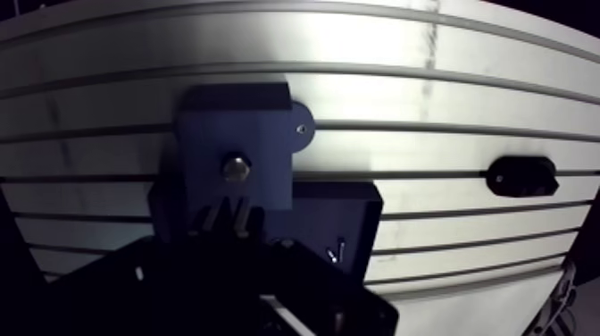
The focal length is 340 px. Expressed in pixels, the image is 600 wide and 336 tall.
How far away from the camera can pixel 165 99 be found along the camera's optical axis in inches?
10.60

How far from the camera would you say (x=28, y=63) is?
0.769 feet

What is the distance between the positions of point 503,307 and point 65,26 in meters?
0.667

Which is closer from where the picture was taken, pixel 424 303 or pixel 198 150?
pixel 198 150

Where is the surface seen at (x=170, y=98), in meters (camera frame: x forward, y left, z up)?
(0.270, 0.105, 0.066)

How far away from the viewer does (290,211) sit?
0.325m

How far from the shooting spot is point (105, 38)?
23.7 cm

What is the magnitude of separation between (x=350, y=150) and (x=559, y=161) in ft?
0.893

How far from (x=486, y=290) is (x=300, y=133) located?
1.164 feet

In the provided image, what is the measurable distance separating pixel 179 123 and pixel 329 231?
0.626ft

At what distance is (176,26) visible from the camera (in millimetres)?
239

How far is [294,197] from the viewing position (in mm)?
298

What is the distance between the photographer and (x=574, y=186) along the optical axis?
348mm

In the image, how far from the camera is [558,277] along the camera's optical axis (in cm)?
42.2

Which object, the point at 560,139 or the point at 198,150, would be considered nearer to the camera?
the point at 198,150

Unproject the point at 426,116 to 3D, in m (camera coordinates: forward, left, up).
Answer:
(0.290, -0.117, 0.055)

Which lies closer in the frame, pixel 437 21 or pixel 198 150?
pixel 198 150

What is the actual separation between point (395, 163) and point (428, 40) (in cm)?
11.9

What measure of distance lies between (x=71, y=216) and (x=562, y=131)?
0.571 meters

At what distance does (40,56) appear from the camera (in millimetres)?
234

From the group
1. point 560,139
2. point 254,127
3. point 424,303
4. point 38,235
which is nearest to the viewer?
point 254,127

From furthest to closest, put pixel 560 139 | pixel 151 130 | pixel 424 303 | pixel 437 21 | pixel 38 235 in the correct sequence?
1. pixel 424 303
2. pixel 38 235
3. pixel 560 139
4. pixel 151 130
5. pixel 437 21

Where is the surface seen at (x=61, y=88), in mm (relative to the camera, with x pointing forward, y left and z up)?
(253, 216, 81)
